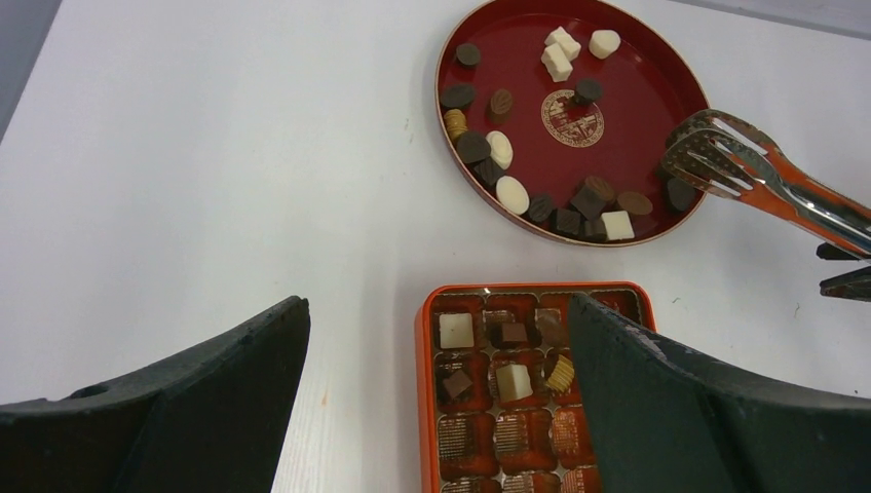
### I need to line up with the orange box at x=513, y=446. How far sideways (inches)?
2.2 inches to the right

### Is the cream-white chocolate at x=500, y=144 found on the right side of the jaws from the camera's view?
Yes

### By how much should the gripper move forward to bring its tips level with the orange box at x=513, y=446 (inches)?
Roughly 0.7 inches

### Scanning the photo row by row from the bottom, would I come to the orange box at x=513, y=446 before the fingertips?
Yes

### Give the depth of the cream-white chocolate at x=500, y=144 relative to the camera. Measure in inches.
Roughly 16.7 inches

